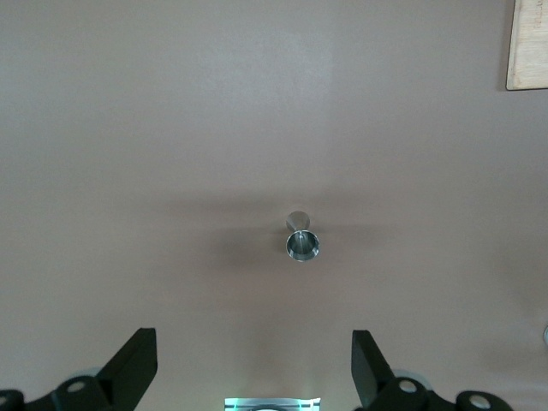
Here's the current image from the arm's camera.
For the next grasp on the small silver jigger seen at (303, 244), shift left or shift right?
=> Right.
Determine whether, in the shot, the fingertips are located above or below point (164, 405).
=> Above.
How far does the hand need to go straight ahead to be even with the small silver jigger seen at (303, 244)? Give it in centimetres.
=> 34.8 cm.
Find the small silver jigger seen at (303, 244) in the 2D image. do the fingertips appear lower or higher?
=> Lower.
